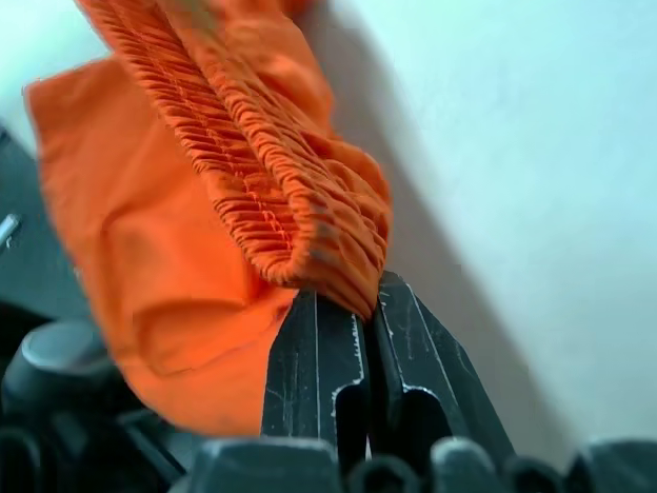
delta depth pixel <236, 125> vs the gathered waistband at <305, 233>?
Answer:
2.1 centimetres
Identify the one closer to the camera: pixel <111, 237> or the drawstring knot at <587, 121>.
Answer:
I can't see the drawstring knot here.
Need the farther of pixel <566, 219> and pixel <453, 13> from the camera.
Answer:
pixel <453, 13>
how far between pixel <259, 232> and pixel <452, 74>
Answer:
18.1 centimetres
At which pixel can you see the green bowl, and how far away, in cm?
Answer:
The camera can't see the green bowl from here.
